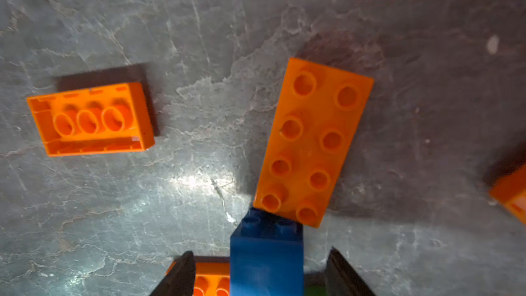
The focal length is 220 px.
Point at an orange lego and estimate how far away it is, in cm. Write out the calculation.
Location: (323, 98)
Opposite edges: (290, 218), (332, 68)
Size in the image = √((332 − 290)² + (218 − 68)²) = 156 px
True size ≈ 6.1 cm
Distance = focal length × true size ÷ size in the image = 220 × 6.1 ÷ 156 = 8.6 cm
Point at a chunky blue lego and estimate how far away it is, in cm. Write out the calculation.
Location: (267, 237)
Opposite edges: (230, 273), (303, 273)
Size in the image = 303 − 230 = 73 px
True size ≈ 3.1 cm
Distance = focal length × true size ÷ size in the image = 220 × 3.1 ÷ 73 = 9.3 cm
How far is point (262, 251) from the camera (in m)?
0.090
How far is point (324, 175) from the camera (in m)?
0.090
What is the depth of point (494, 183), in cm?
9.7
